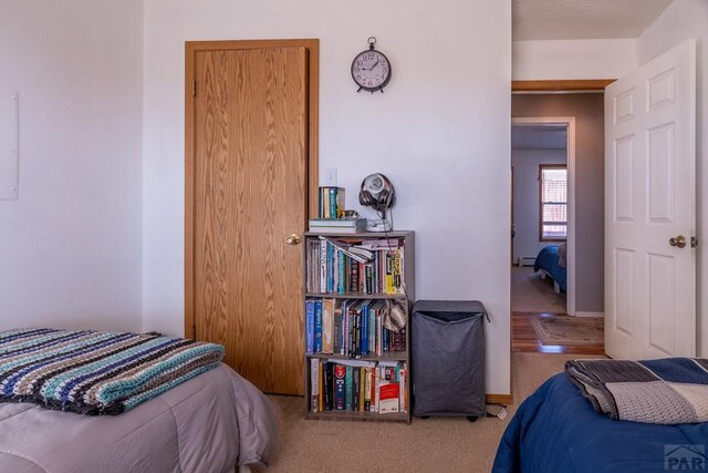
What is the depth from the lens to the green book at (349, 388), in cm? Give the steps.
Opposite edges: (349, 366), (348, 410)
Actual size across the line of sight ≈ 23.3 cm
Size in pixels = √((349 − 348)² + (410 − 366)²) = 44 px
Focal length ≈ 450 px
Depth = focal length × actual size ÷ size in pixels = 450 × 23.3 ÷ 44 = 238.3 cm
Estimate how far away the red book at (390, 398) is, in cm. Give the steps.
Opposite edges: (388, 382), (388, 413)
Actual size across the line of sight ≈ 15.8 cm
Size in pixels = 413 − 382 = 31 px
Depth = focal length × actual size ÷ size in pixels = 450 × 15.8 ÷ 31 = 229.4 cm
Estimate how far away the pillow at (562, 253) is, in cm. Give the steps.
Opposite edges: (562, 242), (562, 267)
Actual size across the line of sight ≈ 32.2 cm
Size in pixels = 267 − 242 = 25 px
Depth = focal length × actual size ÷ size in pixels = 450 × 32.2 ÷ 25 = 579.6 cm
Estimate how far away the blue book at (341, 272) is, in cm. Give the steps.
Opposite edges: (341, 251), (340, 293)
Actual size across the line of sight ≈ 22.1 cm
Size in pixels = √((341 − 340)² + (293 − 251)²) = 42 px
Depth = focal length × actual size ÷ size in pixels = 450 × 22.1 ÷ 42 = 236.8 cm
